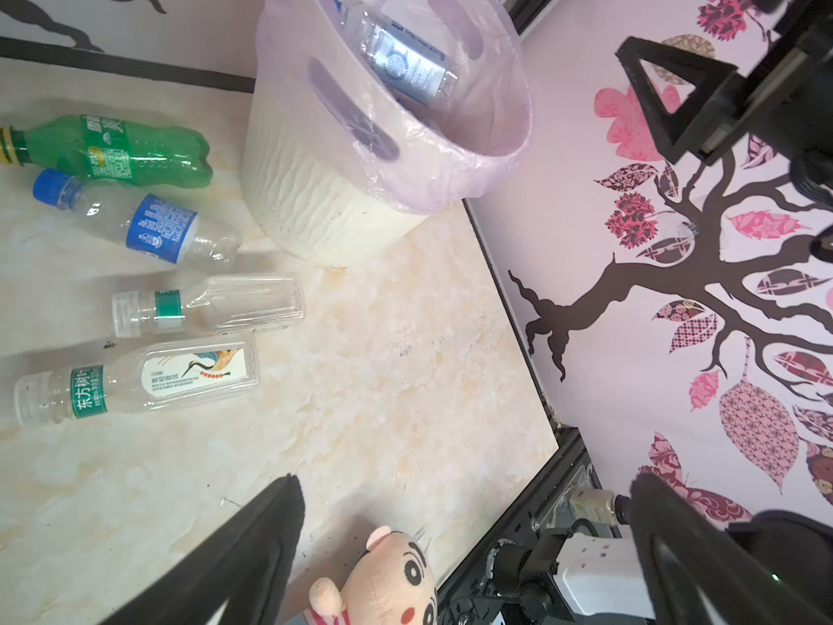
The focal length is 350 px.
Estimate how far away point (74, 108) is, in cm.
37.2
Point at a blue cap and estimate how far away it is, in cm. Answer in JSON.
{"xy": [53, 180], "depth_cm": 31.4}
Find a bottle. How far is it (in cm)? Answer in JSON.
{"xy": [88, 146], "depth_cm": 32.6}
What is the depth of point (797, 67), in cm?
15.5
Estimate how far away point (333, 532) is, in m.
0.41
